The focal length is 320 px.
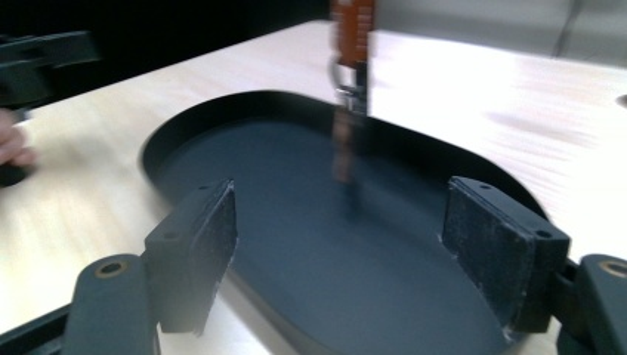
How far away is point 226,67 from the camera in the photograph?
47.7 cm

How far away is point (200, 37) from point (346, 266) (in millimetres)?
808

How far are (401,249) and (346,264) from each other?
33mm

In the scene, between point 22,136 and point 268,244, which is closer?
point 268,244

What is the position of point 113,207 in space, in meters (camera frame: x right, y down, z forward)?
(-0.152, 0.023, 0.243)

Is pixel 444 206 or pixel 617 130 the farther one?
pixel 617 130

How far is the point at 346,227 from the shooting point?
204 millimetres

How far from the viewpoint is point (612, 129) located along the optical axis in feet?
0.88

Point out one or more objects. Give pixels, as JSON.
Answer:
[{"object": "keychain", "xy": [348, 89]}]

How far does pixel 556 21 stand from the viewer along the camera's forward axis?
1.13 m

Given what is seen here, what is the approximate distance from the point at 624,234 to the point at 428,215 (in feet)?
0.36

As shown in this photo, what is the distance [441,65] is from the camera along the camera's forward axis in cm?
41.3

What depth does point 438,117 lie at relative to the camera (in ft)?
1.01

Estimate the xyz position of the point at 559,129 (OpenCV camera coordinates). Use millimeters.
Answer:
(212, -41, 274)

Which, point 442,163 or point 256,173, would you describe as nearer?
point 442,163

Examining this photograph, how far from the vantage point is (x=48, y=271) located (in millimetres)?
200

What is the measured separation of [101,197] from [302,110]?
18.3 centimetres

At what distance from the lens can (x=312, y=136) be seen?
293mm
